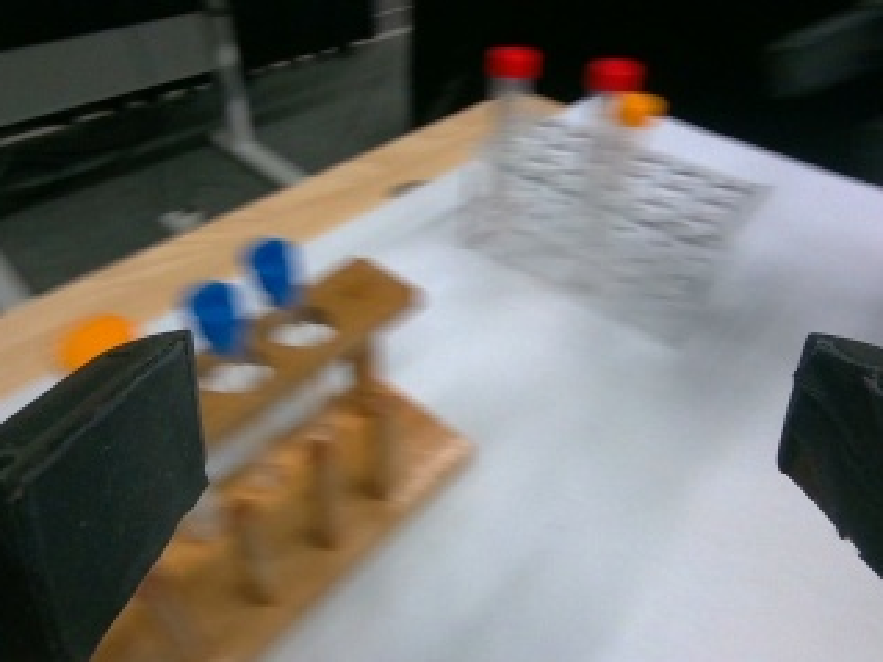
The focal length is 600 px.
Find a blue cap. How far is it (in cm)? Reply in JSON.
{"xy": [217, 308], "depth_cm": 17.3}
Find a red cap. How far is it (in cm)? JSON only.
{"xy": [513, 62], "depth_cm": 32.3}
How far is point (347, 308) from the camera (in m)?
0.23
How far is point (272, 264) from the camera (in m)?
0.19
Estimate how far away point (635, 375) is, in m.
0.33
